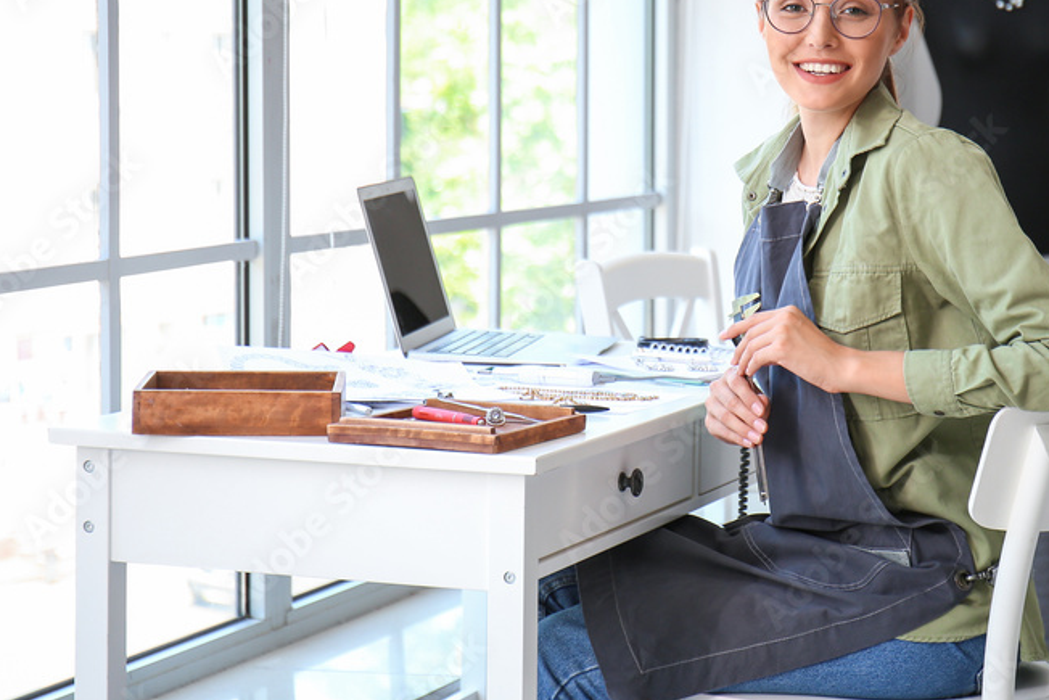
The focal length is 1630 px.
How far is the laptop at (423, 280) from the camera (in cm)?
226.2
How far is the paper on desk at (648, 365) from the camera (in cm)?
209.4
